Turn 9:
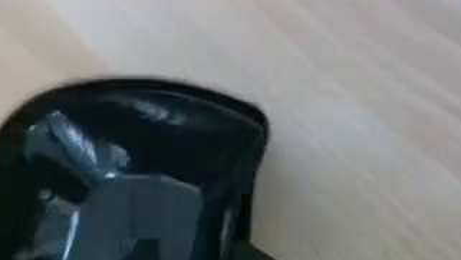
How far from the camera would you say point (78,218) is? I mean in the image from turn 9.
4.6 inches
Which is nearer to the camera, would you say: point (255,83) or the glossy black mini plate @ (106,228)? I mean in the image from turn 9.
the glossy black mini plate @ (106,228)
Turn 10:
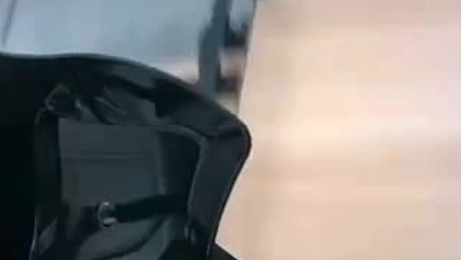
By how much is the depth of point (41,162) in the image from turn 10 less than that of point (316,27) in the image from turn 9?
1.3 inches
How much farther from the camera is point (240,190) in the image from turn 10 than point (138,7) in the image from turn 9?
3.2 inches
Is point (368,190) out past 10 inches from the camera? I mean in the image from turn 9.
nope
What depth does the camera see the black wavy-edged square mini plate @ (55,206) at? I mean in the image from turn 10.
5.0 inches
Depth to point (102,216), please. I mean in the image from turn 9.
4.5 inches
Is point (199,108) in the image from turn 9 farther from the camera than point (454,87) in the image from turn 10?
nope
